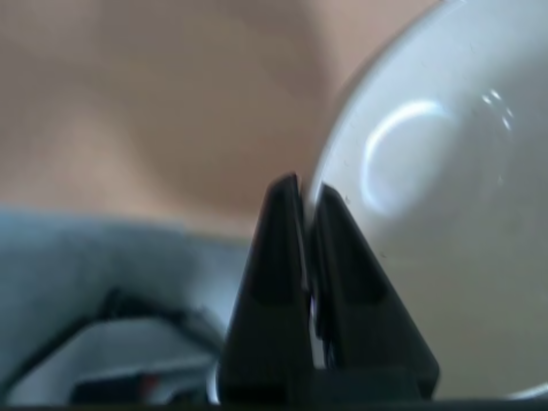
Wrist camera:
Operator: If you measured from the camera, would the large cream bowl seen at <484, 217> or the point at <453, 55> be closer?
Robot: The point at <453, 55> is nearer.
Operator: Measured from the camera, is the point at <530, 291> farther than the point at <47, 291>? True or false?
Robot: False.
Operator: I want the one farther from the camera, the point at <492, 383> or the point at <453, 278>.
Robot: The farther one is the point at <453, 278>.
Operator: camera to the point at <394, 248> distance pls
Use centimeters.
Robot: It's 19.4 cm away.
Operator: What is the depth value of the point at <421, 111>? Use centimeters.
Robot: That's 17.8 cm.
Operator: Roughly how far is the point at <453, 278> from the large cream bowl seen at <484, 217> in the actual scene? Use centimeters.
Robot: It comes to 3.7 cm.
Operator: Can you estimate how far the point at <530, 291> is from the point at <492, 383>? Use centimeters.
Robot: Estimated: 5.3 cm.
